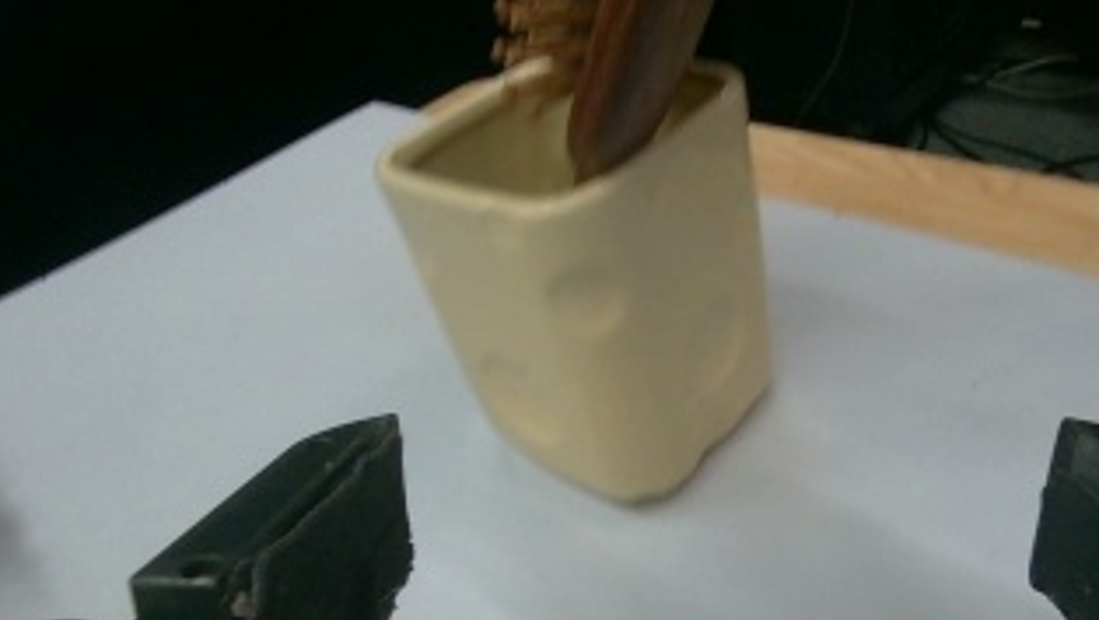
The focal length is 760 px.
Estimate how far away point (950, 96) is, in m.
1.684
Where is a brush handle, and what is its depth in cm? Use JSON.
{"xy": [631, 64], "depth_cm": 15.1}
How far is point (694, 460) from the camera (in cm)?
23.8
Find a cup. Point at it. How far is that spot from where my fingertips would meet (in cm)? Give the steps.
Where the fingertips would meet: pixel (702, 460), depth: about 11.2 cm
Cup: pixel (603, 295), depth: about 18.3 cm
Ahead = object depth - fingertip depth = 18.3 - 11.2 = 7.1 cm
Right of the fingertips: about -1.8 cm
Down from the fingertips: about -3.5 cm
Straight-line distance = sqrt(ahead^2 + right^2 + down^2) = sqrt(7.1^2 + (-1.8)^2 + (-3.5)^2) = 8.1 cm
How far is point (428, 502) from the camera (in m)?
0.263
